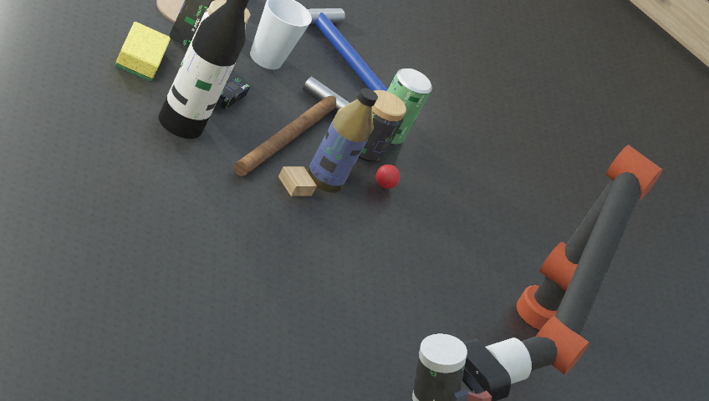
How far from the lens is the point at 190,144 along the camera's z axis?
3299 millimetres

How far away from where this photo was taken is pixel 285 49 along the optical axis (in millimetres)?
3545

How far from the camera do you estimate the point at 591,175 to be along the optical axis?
12.297ft

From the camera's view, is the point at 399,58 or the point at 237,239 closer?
the point at 237,239

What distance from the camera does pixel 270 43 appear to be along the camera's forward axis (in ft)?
11.594

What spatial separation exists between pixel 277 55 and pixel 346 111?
30.4 centimetres

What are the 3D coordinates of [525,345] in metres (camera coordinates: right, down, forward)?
(0.248, 0.210, 2.994)

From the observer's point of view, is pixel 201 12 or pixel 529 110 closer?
pixel 201 12

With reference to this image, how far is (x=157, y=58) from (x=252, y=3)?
0.377m

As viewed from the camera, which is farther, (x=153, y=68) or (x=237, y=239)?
(x=153, y=68)

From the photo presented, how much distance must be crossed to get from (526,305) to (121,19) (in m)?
0.843

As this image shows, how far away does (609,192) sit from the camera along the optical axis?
10.548ft

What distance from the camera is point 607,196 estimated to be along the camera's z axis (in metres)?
3.216

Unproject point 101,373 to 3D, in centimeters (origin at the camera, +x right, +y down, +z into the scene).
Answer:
(-34.3, 23.4, 280.2)

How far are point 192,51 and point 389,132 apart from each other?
0.392 m

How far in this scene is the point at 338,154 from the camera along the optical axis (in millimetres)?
3314

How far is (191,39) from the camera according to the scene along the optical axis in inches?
138.02
